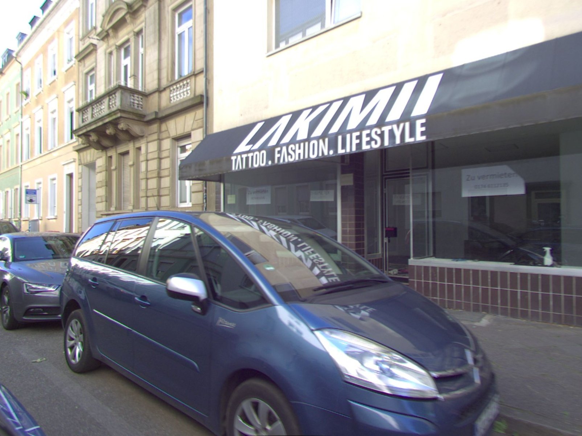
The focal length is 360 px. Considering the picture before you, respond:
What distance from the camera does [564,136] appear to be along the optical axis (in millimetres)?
7355

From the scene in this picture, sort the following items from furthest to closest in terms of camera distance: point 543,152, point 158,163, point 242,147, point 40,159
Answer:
1. point 40,159
2. point 158,163
3. point 543,152
4. point 242,147

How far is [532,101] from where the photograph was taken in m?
4.01

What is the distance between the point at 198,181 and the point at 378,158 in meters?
4.99

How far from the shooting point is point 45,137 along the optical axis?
1933 cm

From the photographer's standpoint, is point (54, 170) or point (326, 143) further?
point (54, 170)

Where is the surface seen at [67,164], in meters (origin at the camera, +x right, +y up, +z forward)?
(-10.51, 2.44, 17.04)

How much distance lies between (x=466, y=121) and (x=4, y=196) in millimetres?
30498

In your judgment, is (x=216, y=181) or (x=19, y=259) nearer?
(x=19, y=259)

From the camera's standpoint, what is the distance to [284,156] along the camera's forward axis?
6.32 metres

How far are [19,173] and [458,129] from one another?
26658 millimetres

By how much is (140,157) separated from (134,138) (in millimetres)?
647

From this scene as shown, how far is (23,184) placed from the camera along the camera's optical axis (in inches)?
872

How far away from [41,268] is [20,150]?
22.3 metres

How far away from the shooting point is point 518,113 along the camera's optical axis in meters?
4.05

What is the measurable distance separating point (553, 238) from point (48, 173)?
77.0 ft

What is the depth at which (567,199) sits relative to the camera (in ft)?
23.9

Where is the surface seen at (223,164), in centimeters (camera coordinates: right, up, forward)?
(-138, 108, 745)

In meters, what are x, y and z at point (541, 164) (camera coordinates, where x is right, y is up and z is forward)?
(7.36, 1.52, 10.68)

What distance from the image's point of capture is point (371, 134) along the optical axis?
523 centimetres

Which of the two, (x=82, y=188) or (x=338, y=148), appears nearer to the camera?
(x=338, y=148)

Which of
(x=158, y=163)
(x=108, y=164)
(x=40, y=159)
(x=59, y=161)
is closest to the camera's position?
(x=158, y=163)

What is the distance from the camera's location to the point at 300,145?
239 inches
